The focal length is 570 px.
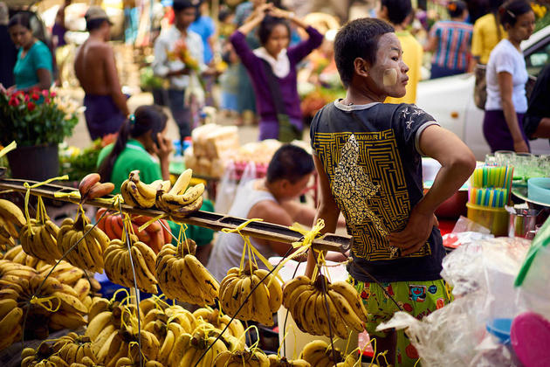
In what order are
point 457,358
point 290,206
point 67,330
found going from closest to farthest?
point 457,358
point 67,330
point 290,206

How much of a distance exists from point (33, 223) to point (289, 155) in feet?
4.51

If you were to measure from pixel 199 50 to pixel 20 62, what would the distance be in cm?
199

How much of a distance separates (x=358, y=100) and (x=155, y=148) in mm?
2399

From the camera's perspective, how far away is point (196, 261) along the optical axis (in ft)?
6.27

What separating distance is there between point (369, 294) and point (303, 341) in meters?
0.46

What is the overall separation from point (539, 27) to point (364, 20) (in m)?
4.71

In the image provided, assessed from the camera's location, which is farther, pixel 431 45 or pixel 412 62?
pixel 431 45

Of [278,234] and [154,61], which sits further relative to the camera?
[154,61]

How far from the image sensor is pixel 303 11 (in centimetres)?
1353

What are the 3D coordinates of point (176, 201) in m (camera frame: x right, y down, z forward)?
(-0.33, 0.06, 1.90)

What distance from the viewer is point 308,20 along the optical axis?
1123 cm

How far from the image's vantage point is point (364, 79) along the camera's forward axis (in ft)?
6.06

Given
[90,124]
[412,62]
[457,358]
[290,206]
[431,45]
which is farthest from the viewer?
[431,45]

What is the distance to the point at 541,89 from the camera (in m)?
3.65

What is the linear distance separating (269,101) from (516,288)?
4.21 m

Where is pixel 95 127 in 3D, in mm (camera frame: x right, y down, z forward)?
(-1863, -585, 5887)

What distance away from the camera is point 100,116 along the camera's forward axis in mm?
5828

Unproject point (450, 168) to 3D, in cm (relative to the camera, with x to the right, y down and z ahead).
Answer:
(49, -4, 159)

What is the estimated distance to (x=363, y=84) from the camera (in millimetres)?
1855

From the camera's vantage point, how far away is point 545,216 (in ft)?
8.60

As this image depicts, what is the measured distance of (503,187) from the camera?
280 centimetres

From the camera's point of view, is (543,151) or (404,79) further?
(543,151)
